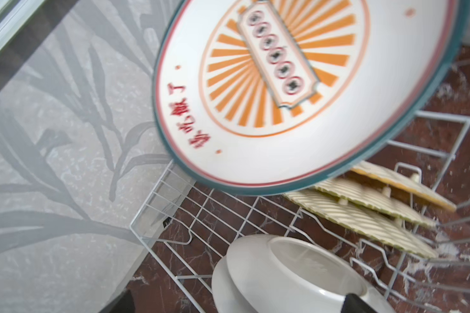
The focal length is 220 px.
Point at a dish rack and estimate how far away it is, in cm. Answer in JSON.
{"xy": [213, 217], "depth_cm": 46.8}
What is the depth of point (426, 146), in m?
0.336
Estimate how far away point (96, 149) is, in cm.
40.7
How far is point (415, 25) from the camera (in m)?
0.108
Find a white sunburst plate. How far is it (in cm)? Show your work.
Pixel: (292, 79)
Edge pixels: (153, 94), (430, 94)
Apparent span = 430 - 153 = 277 px
True span ~ 18.3 cm
Distance = focal length * true span / apparent span = 220 * 18.3 / 277 = 14.5 cm
